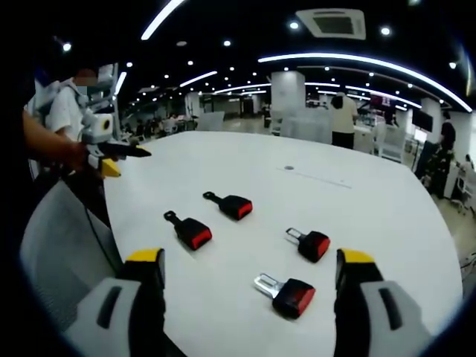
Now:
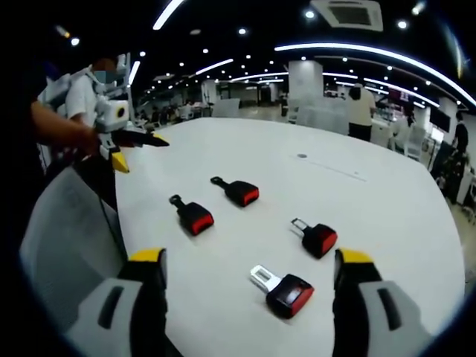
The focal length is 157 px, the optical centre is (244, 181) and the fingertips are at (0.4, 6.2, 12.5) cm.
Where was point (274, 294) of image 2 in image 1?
[279, 298]
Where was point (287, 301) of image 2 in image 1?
[293, 303]
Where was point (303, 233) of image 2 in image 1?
[298, 240]
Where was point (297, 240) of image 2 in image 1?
[293, 248]
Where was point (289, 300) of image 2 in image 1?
[296, 302]
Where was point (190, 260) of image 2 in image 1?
[192, 274]
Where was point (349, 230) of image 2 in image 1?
[340, 234]
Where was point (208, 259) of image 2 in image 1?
[210, 271]
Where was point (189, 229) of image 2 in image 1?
[188, 244]
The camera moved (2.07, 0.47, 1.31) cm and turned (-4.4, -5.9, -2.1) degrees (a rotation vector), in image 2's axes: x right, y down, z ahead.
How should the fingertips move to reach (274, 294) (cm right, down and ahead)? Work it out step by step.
In image 1: (279, 298)
Lens distortion: too large to triangulate
Depth by eye ~ 14.6 cm
Right of the camera ~ 3.5 cm
Down from the camera ~ 13.2 cm
Offset = (right, down, depth) - fingertips = (3.5, 13.2, 14.6) - (0.4, 6.2, 12.5) = (3.1, 7.0, 2.1) cm
Would closing now pinch that exact spot? no
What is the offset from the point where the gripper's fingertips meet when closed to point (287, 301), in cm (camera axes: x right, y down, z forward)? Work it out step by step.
In image 1: (293, 303)
Lens distortion: too large to triangulate
Depth by eye ~ 13.4 cm
Right of the camera ~ 4.9 cm
Down from the camera ~ 13.6 cm
Offset = (right, down, depth) - fingertips = (4.9, 13.6, 13.4) - (0.4, 6.2, 12.5) = (4.5, 7.4, 0.9) cm
Would closing now pinch that exact spot? no
